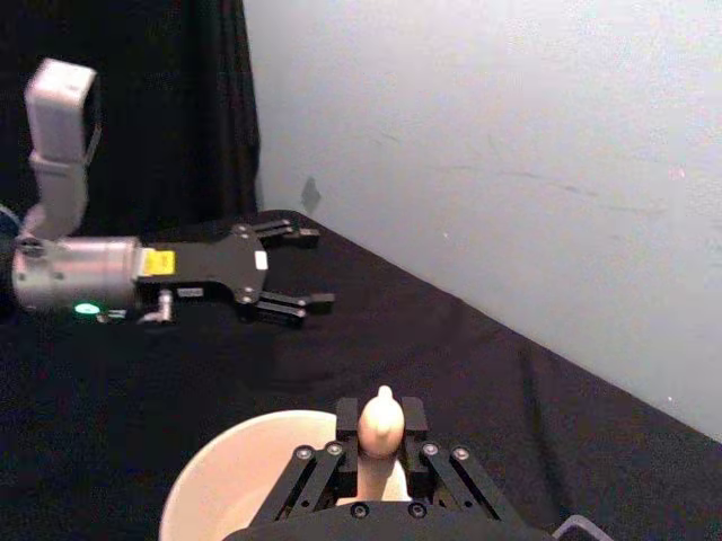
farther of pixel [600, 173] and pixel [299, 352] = pixel [299, 352]
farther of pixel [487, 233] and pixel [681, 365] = pixel [487, 233]
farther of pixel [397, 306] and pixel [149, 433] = pixel [397, 306]
